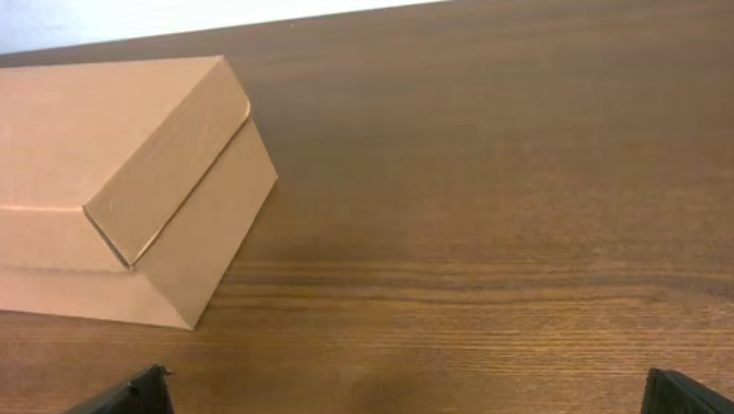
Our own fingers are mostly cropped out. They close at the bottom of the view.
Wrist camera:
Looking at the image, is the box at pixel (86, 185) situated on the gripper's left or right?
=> left
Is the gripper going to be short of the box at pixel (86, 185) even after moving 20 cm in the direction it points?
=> no
